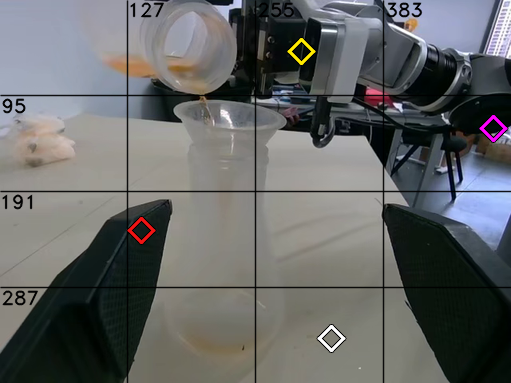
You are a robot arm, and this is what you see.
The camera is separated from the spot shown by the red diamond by 7.4 cm.
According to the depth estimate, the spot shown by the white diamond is 22.5 cm from the camera.
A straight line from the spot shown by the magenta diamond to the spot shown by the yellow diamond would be 22.0 cm long.
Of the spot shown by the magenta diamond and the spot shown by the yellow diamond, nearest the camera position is the spot shown by the yellow diamond.
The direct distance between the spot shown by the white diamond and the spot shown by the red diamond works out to 19.7 cm.
